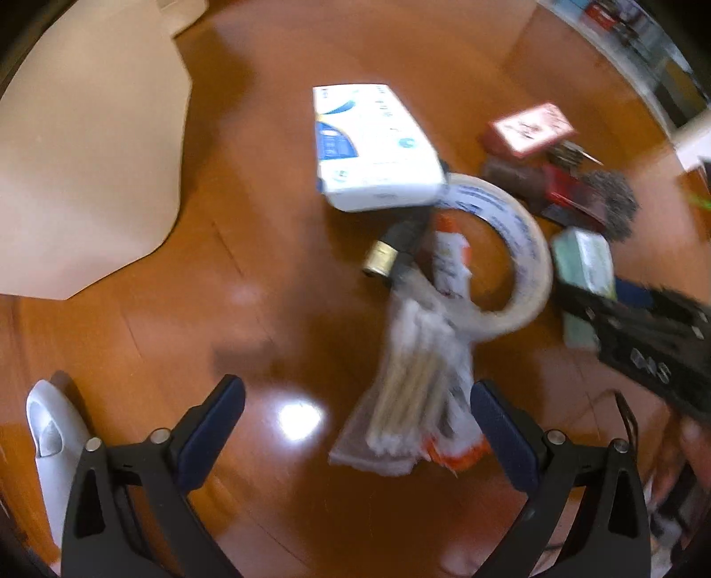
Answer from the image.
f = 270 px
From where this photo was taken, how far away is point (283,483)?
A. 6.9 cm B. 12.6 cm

B

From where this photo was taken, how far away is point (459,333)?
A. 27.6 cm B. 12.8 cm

B

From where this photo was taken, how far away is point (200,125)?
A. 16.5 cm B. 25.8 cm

A

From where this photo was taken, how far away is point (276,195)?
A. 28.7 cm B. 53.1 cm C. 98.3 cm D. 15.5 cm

D

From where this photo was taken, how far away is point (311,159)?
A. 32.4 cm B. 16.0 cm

B

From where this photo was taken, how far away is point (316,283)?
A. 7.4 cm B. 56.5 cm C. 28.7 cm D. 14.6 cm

D

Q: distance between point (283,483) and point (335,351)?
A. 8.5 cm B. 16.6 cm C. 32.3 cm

A

